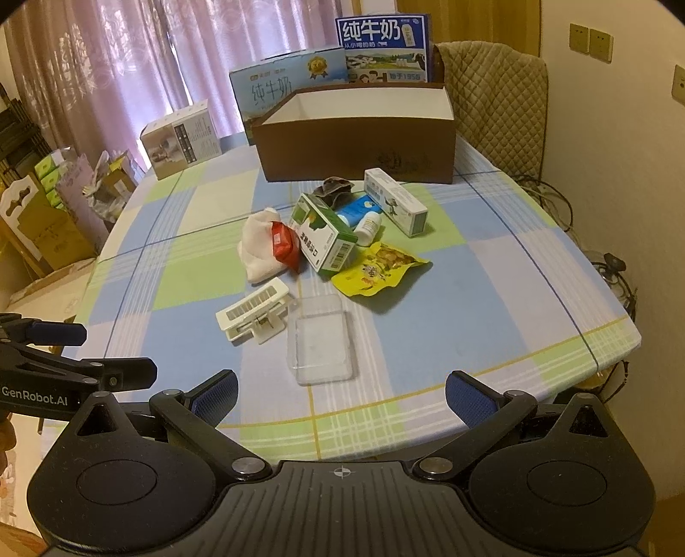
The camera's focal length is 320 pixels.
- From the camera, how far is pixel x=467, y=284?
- 14.1 inches
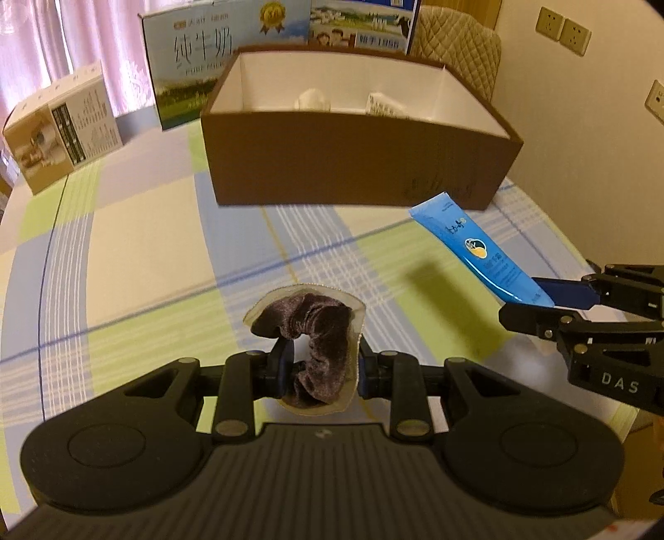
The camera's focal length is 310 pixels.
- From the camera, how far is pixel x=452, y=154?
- 11.6 inches
